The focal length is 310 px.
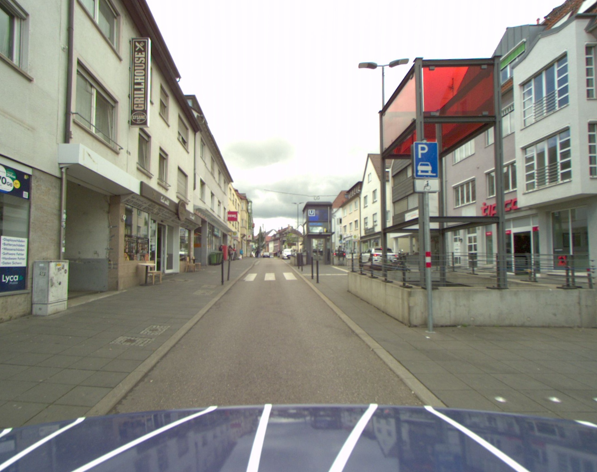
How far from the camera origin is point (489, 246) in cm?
1971

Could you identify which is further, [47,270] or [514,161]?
[514,161]

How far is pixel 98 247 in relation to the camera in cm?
905

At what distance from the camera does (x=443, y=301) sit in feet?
18.8

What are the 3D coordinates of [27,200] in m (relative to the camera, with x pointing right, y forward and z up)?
(-5.29, 5.58, 0.69)

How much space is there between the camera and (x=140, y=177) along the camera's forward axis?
10.9m

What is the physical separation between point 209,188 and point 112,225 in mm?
14517

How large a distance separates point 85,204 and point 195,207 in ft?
32.0

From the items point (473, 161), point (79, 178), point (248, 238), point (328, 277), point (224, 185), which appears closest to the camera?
point (79, 178)

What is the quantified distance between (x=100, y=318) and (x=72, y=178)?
10.7 feet

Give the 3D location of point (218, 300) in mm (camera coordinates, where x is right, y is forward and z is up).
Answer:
(-2567, 9430, -1996)

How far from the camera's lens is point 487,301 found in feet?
19.0

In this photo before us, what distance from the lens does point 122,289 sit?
933 cm

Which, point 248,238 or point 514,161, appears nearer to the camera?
point 514,161

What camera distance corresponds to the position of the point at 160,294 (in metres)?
9.73

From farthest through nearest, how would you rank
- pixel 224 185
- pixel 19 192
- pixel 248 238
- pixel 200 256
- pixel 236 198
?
pixel 248 238
pixel 236 198
pixel 224 185
pixel 200 256
pixel 19 192

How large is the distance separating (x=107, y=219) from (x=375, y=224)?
111ft

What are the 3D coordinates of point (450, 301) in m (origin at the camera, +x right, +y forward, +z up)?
(2.61, 5.71, -1.16)

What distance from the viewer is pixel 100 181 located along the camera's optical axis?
7.36m

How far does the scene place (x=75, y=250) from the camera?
8.96 metres

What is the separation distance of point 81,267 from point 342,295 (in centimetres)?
822

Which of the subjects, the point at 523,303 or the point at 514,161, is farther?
the point at 514,161

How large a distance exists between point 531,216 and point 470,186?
5.27 meters
